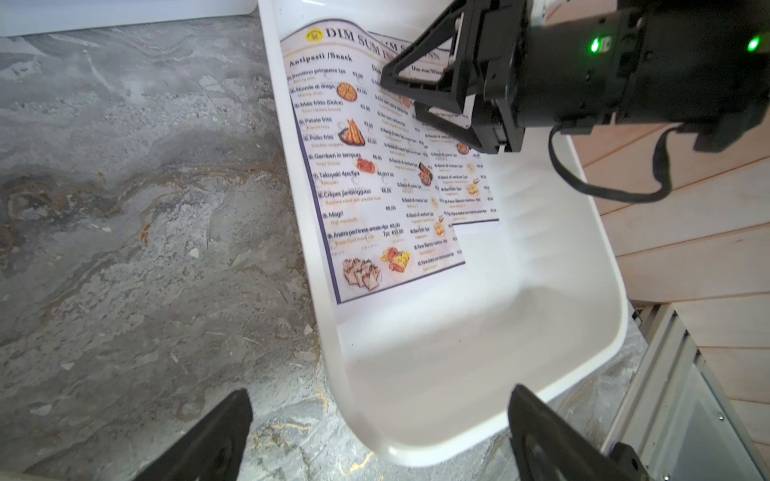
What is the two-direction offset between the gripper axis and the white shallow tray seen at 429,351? 0.039 m to the right, then 0.074 m down
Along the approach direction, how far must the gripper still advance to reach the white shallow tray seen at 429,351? 0.089 m
